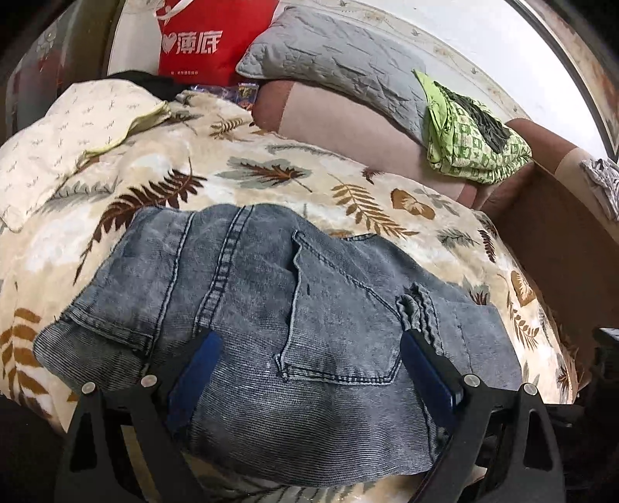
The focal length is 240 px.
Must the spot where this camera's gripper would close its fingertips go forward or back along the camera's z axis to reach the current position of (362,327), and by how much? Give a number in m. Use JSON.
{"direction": "forward", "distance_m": 0.052}

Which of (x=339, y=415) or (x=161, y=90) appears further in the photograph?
(x=161, y=90)

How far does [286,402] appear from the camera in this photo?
0.11 metres

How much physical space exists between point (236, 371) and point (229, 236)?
0.300 feet

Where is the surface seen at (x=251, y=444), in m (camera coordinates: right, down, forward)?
(-0.027, 0.084, 0.087)

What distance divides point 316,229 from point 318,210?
0.09 metres

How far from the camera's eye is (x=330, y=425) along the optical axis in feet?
0.36

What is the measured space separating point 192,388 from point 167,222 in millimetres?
131

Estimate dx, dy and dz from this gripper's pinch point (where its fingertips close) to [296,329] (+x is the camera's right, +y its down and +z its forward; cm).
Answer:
(-0.7, 0.2, 0.3)

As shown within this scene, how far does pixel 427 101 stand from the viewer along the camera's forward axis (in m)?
0.51

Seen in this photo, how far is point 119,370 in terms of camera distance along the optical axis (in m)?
0.08

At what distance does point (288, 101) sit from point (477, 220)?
67.3 cm

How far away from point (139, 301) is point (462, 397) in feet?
0.56

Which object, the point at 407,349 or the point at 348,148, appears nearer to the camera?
the point at 407,349

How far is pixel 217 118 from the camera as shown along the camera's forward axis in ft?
1.53

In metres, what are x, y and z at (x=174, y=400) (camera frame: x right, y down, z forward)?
(-0.049, 0.049, 0.067)

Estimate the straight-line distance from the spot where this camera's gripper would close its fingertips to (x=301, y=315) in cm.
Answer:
1.2

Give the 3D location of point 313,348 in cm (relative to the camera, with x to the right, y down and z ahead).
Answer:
(0.3, 4.9, 13.6)

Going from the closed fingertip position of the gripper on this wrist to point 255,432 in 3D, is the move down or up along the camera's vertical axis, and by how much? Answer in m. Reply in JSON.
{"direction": "down", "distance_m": 0.046}

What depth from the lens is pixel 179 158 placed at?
0.27m

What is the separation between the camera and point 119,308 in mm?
109

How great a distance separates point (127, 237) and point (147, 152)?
139mm

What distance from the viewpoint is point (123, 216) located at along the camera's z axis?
0.557 feet

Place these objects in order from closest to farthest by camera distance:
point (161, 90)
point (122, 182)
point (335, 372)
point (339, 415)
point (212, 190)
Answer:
point (339, 415)
point (335, 372)
point (122, 182)
point (212, 190)
point (161, 90)

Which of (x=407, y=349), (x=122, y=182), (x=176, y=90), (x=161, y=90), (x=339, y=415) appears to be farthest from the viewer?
(x=176, y=90)

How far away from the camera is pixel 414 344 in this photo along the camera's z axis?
9.2 cm

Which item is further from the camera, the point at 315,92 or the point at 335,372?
the point at 315,92
